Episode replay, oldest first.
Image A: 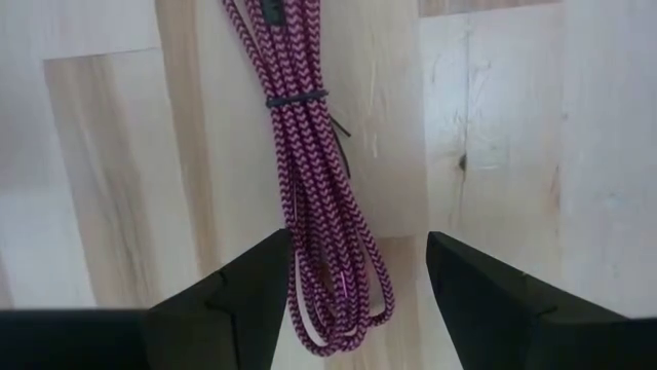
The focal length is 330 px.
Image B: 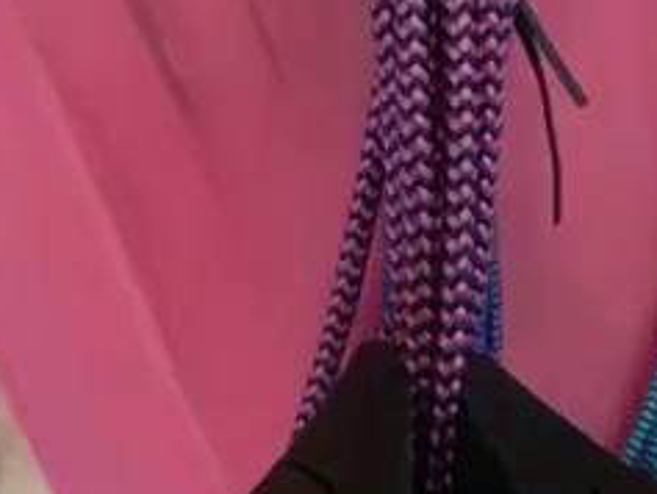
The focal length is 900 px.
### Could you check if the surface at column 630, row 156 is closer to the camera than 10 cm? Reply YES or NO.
NO

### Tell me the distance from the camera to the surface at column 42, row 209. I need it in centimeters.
Its depth is about 18.9 cm.

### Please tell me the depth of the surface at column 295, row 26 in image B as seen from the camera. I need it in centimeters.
I'd say 18.5 cm.

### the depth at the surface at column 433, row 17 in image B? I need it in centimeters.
It's roughly 9.6 cm from the lens.

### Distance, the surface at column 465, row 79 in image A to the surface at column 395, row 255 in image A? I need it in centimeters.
Just about 6.6 cm.

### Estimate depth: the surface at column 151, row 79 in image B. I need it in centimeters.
Maybe 18.5 cm.

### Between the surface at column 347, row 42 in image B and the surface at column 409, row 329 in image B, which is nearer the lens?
The nearer one is the surface at column 409, row 329 in image B.

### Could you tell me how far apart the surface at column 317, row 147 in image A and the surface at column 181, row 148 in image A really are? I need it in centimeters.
5.5 cm or so.

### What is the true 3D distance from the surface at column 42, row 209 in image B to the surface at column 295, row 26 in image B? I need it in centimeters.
approx 6.5 cm

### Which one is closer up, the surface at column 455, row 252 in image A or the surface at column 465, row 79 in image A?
That's the surface at column 455, row 252 in image A.

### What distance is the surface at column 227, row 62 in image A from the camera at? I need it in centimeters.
Somewhere near 11.9 cm.

